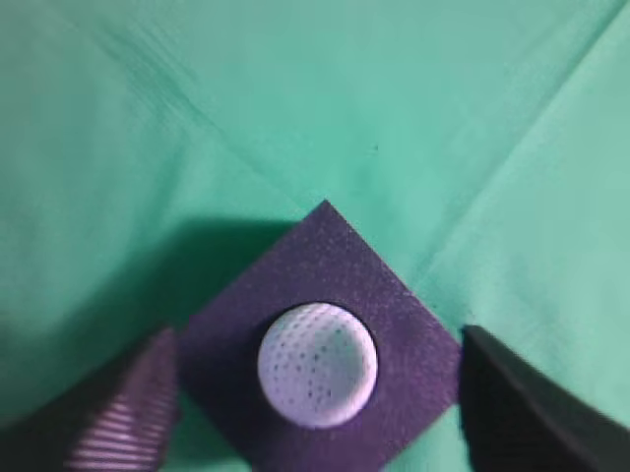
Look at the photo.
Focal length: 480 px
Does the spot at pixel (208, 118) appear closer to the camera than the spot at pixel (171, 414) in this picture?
no
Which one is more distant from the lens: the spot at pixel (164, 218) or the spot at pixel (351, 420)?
the spot at pixel (164, 218)
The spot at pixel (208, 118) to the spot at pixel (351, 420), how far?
about 17.5 cm
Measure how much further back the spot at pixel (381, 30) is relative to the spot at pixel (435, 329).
about 9.8 cm
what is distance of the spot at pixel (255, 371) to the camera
about 17.0 cm
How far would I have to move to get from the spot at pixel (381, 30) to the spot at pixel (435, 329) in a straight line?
about 17.3 cm
